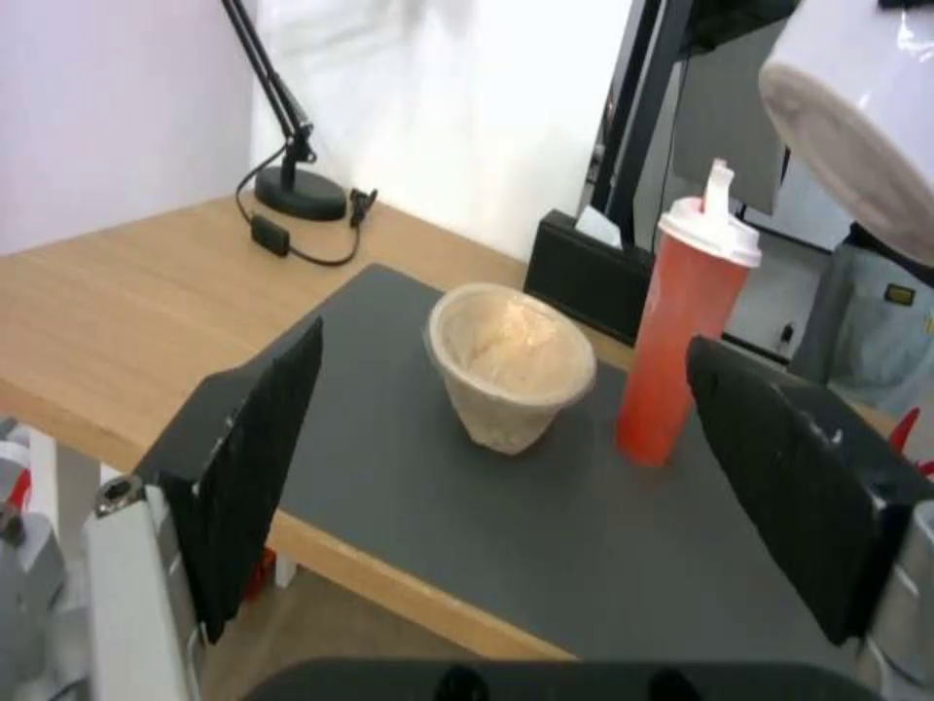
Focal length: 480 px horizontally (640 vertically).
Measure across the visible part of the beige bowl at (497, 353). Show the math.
Physical size ≈ 14.2 cm
Opposite edges: (442, 296), (556, 415)
Size in the image = sqrt((556 - 442)^2 + (415 - 296)^2) = 165 px
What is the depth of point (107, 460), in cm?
33.3
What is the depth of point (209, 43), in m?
0.910
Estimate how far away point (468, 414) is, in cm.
38.3
